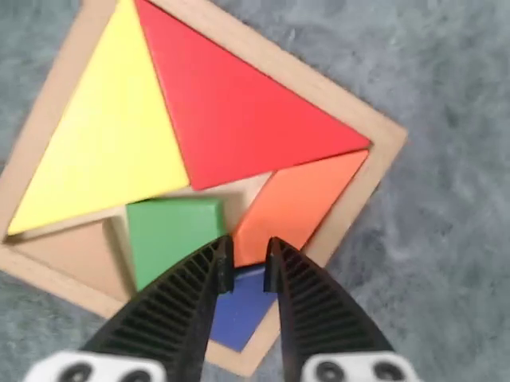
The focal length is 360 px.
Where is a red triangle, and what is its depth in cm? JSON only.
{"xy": [240, 111], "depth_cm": 12.9}
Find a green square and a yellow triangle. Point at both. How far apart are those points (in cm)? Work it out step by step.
Green square: pixel (168, 234), depth ≈ 13.4 cm
Yellow triangle: pixel (112, 152), depth ≈ 13.1 cm
Difference across the image ≈ 3.6 cm
Depth difference = 13.4 − 13.1 = 0.3 cm
Total distance = √(difference across the image² + depth difference²) = √(3.6² + 0.3²) = 3.6 cm
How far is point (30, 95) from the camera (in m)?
0.130
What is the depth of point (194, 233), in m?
0.134
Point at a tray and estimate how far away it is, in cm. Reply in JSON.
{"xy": [374, 170], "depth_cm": 14.0}
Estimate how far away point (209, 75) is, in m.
0.126
